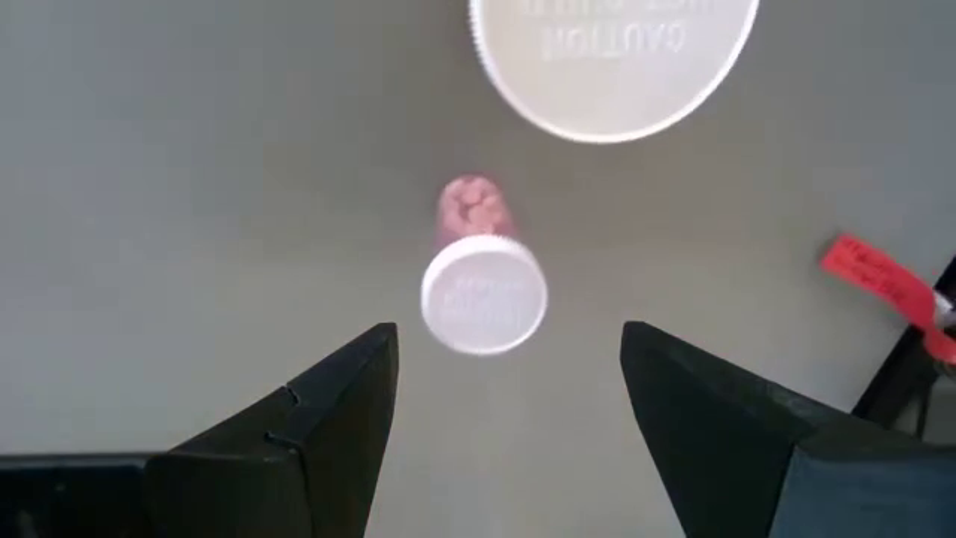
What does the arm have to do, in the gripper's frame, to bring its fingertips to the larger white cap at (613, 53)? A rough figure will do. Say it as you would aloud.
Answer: Right one centimetre; up six centimetres; back one centimetre.
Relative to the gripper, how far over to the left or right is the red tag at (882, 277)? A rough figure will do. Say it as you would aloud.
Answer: Right thirteen centimetres.
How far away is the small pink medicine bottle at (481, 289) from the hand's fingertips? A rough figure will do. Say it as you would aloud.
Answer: Two centimetres.
